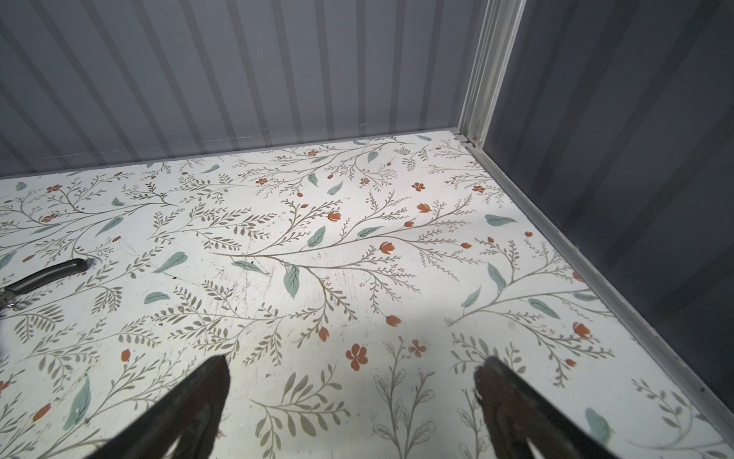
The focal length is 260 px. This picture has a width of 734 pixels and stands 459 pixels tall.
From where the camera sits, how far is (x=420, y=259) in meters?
0.252

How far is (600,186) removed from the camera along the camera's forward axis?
0.892 ft

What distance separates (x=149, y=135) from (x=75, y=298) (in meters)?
0.286

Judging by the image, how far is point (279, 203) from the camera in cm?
32.1

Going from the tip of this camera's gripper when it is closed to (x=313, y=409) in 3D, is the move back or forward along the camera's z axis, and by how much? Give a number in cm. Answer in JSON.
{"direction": "forward", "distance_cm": 7.6}

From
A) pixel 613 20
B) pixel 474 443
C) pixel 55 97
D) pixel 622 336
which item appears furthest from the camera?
pixel 55 97

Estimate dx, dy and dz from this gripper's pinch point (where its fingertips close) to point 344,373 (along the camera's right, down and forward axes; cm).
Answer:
(-0.6, 5.0, 9.1)

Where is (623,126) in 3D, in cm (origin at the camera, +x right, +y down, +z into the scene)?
(25.6, -8.7, 24.4)

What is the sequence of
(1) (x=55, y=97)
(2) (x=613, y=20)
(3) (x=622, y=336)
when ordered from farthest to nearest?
(1) (x=55, y=97) > (2) (x=613, y=20) > (3) (x=622, y=336)

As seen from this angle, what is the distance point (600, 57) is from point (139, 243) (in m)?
0.516

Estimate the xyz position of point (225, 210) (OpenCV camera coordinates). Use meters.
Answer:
(-0.159, -0.016, 0.318)

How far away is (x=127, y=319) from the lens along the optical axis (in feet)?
0.727

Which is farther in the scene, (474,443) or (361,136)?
(361,136)

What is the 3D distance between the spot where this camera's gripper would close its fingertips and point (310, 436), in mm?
103

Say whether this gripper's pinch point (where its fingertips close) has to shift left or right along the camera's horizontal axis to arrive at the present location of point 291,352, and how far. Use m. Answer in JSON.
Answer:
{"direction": "left", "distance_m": 0.047}

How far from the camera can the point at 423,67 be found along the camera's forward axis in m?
0.412

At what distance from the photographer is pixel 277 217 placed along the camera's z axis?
0.305 meters

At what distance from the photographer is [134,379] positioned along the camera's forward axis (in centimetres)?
18.8

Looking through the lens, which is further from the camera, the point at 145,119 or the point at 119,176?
the point at 145,119

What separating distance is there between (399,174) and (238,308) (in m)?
0.247

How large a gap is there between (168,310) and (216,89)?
317 millimetres

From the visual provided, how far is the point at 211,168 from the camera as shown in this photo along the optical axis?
0.385 meters

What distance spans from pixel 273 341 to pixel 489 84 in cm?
46.5

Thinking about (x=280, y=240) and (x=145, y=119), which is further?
(x=145, y=119)

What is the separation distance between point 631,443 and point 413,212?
0.220m

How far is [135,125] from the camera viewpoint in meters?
0.412

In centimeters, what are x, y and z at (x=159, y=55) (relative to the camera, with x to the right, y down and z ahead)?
(-27.1, -22.1, 35.9)
